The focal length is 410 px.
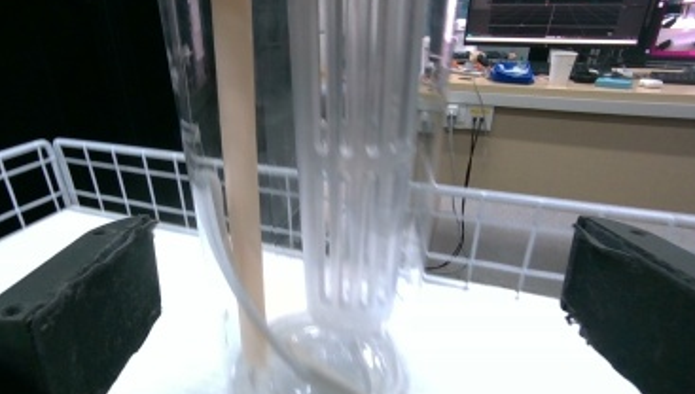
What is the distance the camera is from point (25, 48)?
1.060 m

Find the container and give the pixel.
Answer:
(341, 165)

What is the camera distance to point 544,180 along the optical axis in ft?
4.768

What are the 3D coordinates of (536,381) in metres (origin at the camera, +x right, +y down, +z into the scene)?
(0.072, 0.070, 0.158)

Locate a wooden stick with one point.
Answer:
[235, 154]

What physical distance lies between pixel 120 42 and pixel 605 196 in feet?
5.290

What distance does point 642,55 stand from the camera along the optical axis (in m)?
1.575

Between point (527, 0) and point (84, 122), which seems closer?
point (84, 122)

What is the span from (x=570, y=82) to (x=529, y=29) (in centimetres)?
36.4

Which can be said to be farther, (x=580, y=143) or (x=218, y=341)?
(x=580, y=143)

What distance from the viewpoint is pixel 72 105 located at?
121.1cm

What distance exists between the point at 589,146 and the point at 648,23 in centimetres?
57.6

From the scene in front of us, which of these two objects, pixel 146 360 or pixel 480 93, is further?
pixel 480 93

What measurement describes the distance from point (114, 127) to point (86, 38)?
0.925 ft

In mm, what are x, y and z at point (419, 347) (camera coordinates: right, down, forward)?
(30, 63, 173)

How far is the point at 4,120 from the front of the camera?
3.394 ft

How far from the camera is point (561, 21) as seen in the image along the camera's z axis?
5.336ft

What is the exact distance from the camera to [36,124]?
111.3cm

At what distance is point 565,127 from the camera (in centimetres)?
136.0
